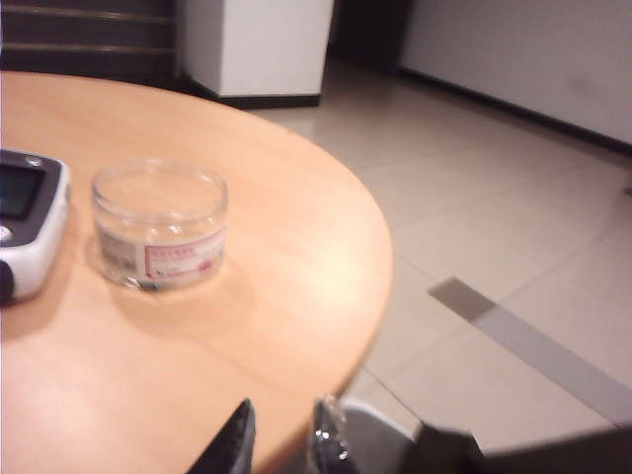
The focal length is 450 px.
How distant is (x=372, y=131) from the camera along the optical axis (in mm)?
3284

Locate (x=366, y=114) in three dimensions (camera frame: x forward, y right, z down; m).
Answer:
(3.692, 0.371, -0.999)

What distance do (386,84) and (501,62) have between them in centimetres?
113.8

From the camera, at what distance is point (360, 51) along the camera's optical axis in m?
5.380

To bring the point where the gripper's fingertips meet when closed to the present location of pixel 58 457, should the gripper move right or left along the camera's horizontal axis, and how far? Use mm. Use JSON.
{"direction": "left", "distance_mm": 119}

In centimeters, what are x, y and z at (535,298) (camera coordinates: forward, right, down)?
(175.6, 83.3, 24.6)

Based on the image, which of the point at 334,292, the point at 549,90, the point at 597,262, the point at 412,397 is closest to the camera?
the point at 334,292

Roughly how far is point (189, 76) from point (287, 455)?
3.366m

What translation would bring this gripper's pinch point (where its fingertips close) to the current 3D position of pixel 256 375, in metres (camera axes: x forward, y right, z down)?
(0.187, -0.032, 0.051)

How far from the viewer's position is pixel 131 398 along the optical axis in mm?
255

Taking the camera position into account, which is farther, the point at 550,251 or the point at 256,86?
the point at 256,86

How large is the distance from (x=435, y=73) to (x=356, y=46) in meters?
1.073

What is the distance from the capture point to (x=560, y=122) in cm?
415.3

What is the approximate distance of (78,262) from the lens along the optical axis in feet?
1.148

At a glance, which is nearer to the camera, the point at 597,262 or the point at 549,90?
the point at 597,262

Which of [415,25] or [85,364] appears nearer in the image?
[85,364]

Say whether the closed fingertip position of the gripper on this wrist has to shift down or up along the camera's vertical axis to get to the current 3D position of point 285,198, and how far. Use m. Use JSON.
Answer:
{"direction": "up", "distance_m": 0.078}

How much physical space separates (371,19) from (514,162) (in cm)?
288.2

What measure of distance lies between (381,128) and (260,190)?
3.029 metres

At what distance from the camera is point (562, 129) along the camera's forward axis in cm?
414.7

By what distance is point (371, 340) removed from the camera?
33.2 cm

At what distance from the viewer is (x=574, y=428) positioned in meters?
1.236

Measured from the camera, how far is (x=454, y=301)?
164.8 cm

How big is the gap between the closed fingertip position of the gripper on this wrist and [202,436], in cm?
17.1

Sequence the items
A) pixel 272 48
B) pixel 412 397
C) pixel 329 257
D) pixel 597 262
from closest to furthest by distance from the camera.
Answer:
pixel 329 257 < pixel 412 397 < pixel 597 262 < pixel 272 48

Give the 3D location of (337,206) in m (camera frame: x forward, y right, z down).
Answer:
(0.509, 0.018, -0.033)

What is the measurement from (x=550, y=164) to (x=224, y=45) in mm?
2429
